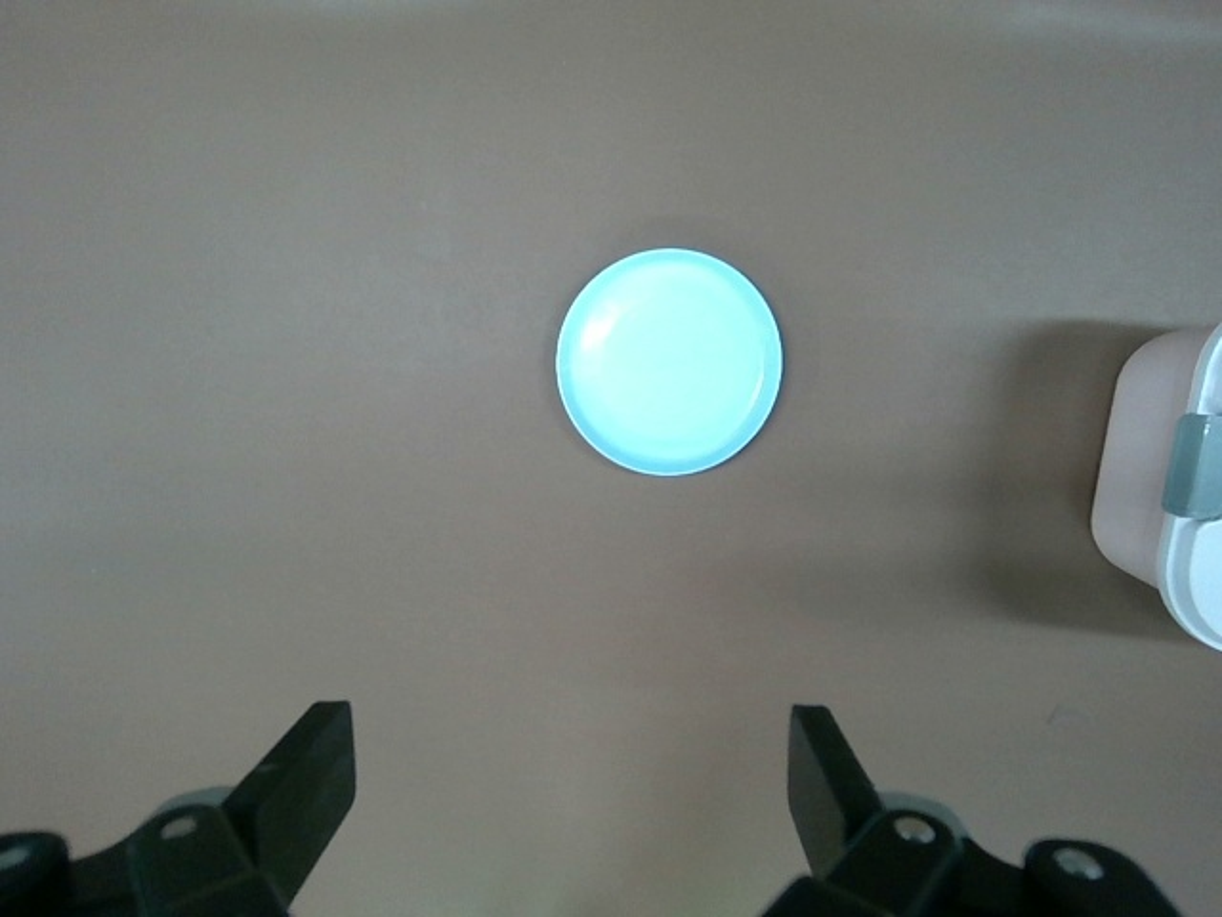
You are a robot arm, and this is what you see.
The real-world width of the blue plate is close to 18.6 centimetres.
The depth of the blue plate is 62.2 centimetres.
